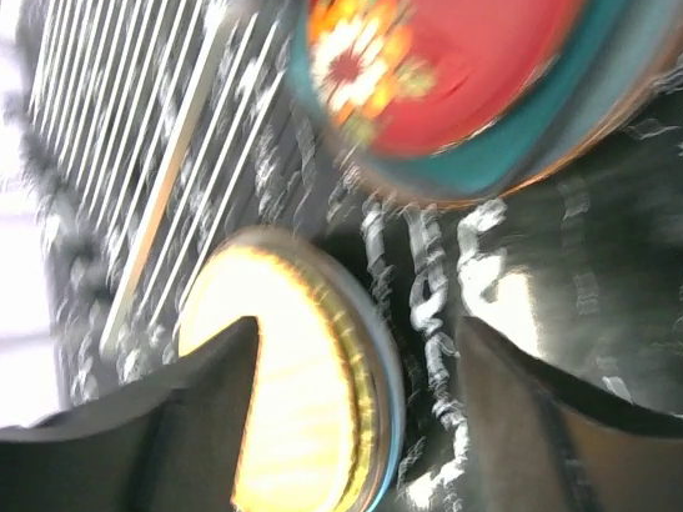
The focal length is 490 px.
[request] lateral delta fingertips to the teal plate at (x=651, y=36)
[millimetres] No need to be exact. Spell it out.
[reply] Right by one hundred two millimetres.
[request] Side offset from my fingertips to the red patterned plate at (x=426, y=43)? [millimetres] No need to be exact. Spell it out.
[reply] Right by thirty-three millimetres.
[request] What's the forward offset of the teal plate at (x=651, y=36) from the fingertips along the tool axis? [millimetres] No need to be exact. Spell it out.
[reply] Eighty-five millimetres.
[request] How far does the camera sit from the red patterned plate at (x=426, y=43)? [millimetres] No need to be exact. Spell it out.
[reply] Two hundred thirty-five millimetres.
